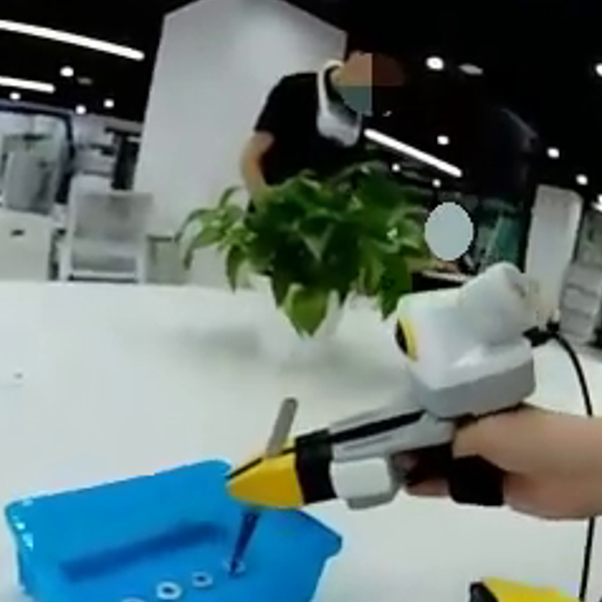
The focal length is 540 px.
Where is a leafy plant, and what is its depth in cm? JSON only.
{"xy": [337, 236], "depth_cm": 75.2}
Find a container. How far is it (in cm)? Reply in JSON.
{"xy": [125, 562], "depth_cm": 31.6}
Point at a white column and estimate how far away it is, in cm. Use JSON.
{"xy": [231, 44], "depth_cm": 297.3}
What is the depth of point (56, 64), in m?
4.71
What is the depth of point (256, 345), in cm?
93.2
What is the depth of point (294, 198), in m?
0.79
